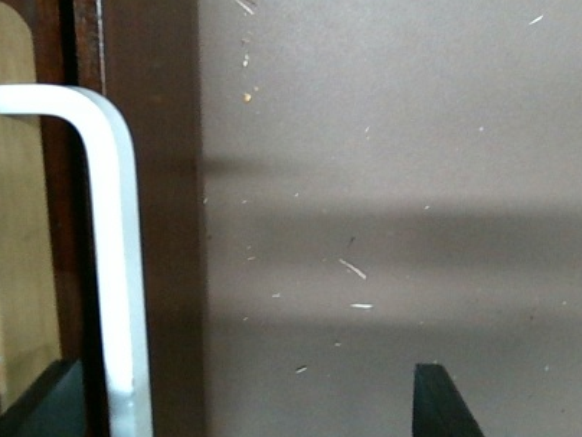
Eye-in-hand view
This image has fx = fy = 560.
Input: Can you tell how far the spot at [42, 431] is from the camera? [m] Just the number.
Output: 0.123
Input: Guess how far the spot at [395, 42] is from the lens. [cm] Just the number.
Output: 26.9
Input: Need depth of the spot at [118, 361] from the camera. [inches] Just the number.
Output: 5.9
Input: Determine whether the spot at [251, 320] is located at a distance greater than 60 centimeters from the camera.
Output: nope
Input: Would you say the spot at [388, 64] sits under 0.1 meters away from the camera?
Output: nope
